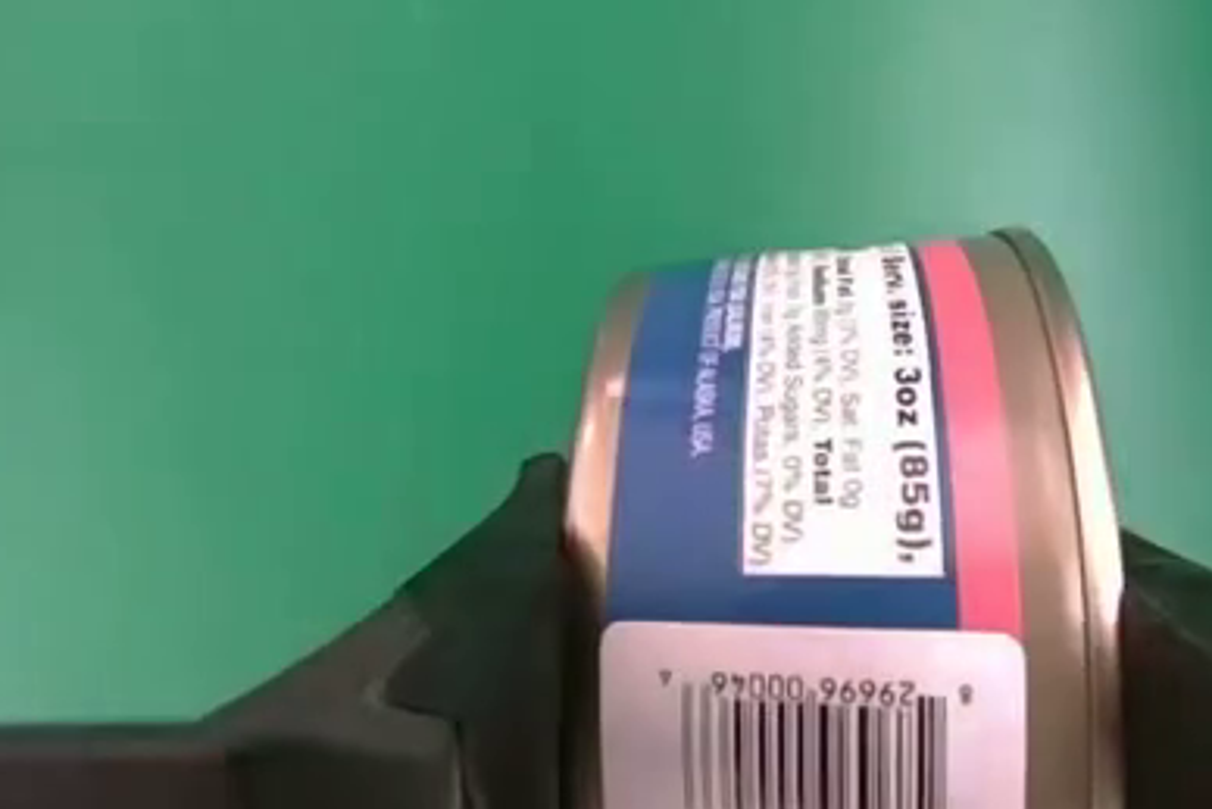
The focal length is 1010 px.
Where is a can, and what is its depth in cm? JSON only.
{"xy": [844, 523], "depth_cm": 8.1}
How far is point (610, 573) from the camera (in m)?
0.08
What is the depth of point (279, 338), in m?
0.23
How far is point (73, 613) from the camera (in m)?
0.23
